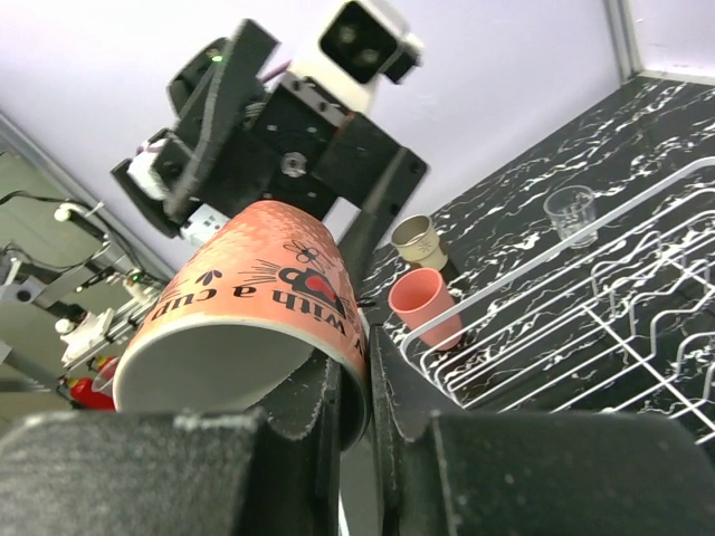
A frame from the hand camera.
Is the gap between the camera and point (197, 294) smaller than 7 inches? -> Yes
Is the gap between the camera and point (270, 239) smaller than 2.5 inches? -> No
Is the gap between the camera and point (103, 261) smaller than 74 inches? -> Yes
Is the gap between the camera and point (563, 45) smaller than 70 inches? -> Yes
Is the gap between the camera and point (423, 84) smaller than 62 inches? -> Yes
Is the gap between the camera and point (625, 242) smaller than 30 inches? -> Yes
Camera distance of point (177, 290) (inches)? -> 4.5 inches
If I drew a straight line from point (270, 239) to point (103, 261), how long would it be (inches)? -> 33.0 inches
